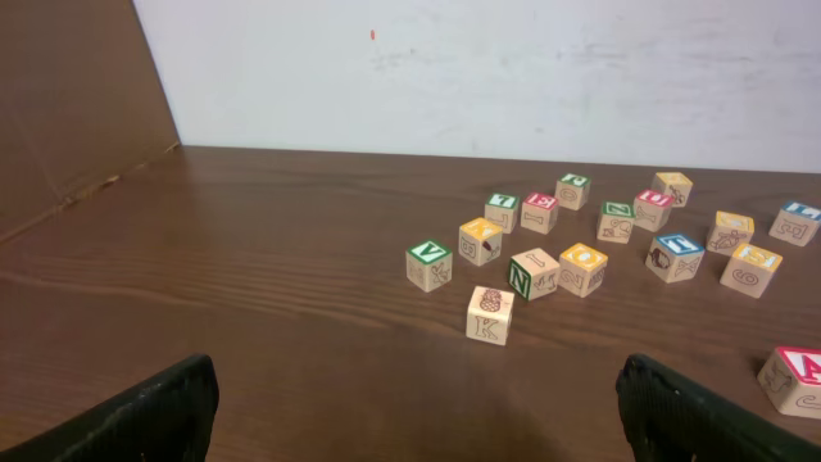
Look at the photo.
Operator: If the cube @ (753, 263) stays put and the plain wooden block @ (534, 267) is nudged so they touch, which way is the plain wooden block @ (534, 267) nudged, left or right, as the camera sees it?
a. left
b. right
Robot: b
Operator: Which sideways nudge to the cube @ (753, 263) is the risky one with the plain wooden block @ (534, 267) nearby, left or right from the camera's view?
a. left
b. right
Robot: a
